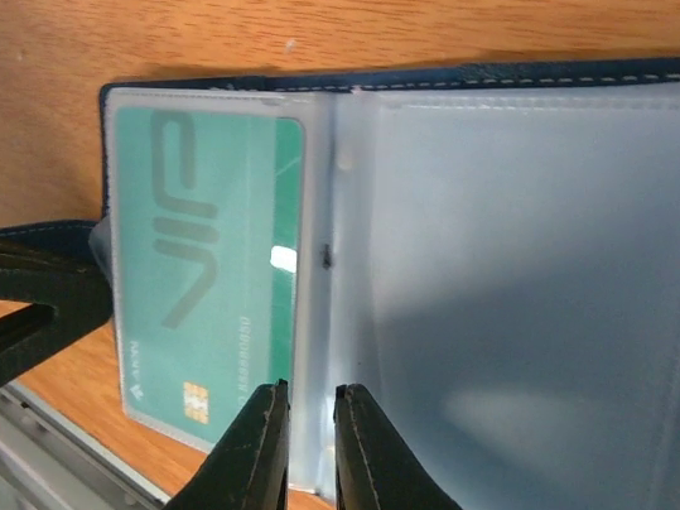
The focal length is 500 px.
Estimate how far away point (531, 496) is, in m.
0.092
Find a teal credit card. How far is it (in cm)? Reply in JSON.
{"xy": [206, 182], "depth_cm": 11.3}
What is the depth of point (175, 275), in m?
0.120
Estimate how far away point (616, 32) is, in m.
0.081
